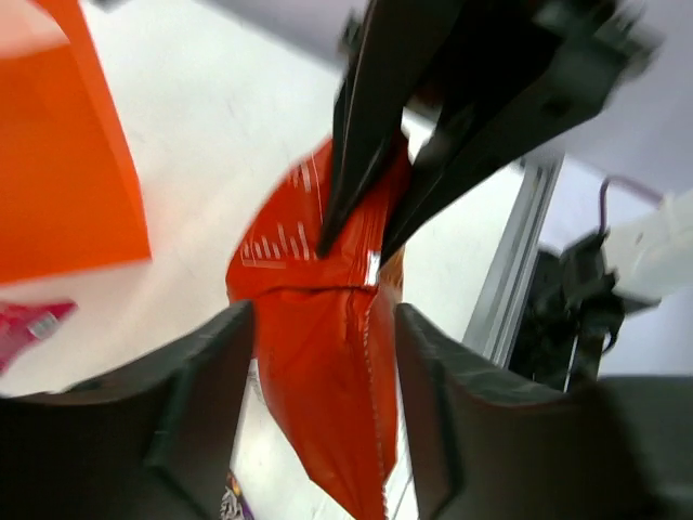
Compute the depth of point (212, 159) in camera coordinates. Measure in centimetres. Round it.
54 cm from the camera.
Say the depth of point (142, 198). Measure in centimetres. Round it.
The camera is 49 cm from point (142, 198).
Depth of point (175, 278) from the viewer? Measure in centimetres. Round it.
Depth: 46 cm.
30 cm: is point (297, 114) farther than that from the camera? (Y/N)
Y
